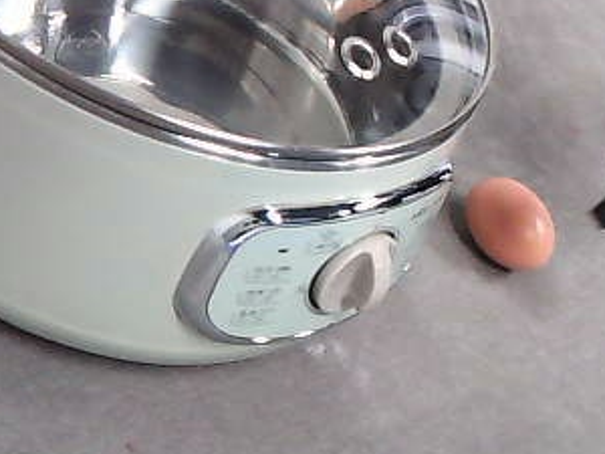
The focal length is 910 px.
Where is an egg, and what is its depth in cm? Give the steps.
Location: (511, 222)
Edges: (488, 180), (532, 269)
Span in pixels = √((532 - 488)² + (269 - 180)²) = 99 px
True span ≈ 5.6 cm
Distance from the camera = focal length · true span / span in pixels = 910 · 5.6 / 99 = 51.5 cm
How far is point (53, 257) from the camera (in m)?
0.309
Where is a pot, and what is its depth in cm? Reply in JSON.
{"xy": [115, 241], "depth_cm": 29.9}
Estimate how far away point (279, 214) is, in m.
0.300
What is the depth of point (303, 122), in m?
0.436
